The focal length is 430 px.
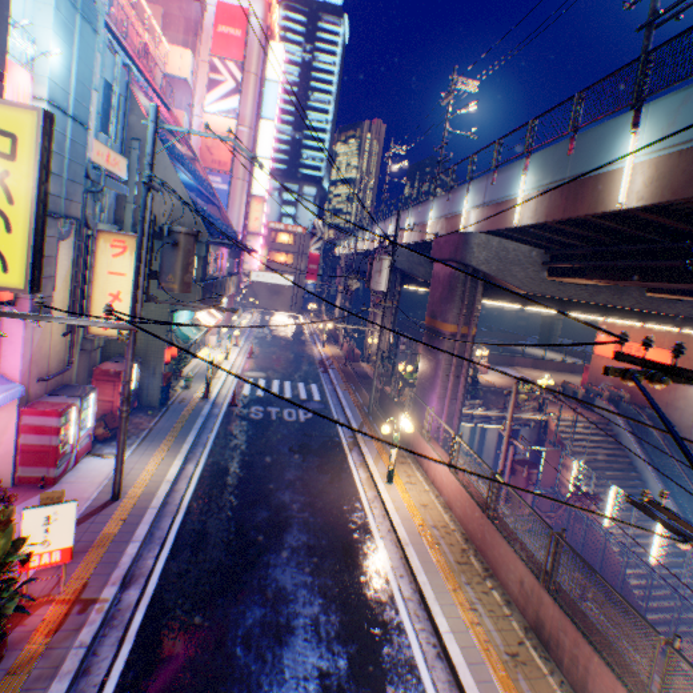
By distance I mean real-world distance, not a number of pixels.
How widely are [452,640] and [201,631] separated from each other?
4717 mm

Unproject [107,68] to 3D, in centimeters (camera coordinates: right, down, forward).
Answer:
(-739, -867, 1312)

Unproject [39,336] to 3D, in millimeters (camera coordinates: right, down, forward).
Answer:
(-8115, -324, 11913)

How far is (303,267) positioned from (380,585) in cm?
5729

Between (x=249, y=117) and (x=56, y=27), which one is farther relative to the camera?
(x=249, y=117)

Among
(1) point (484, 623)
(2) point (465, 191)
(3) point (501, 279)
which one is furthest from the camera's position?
(2) point (465, 191)

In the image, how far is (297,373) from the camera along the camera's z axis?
92.8 ft

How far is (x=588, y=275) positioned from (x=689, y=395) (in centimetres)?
1537

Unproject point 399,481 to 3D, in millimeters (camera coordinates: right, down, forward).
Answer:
(1832, 4504, 14690)

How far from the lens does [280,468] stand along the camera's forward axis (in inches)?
595

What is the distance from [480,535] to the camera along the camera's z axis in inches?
446

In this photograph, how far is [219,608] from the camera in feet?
29.6

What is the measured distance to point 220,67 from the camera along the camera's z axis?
113ft

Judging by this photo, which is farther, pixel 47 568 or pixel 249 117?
pixel 249 117

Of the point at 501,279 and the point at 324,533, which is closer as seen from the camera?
the point at 324,533

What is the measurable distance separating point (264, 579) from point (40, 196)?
8.51m

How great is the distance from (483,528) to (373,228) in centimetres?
3394

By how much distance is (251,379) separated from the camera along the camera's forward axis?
83.9 feet

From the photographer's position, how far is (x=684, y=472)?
2276cm

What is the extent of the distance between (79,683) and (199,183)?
23.0m

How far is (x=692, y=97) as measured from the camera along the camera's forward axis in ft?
27.6

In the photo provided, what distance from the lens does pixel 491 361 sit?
132ft

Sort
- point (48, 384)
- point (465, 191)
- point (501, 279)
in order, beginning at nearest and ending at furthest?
point (48, 384) < point (501, 279) < point (465, 191)
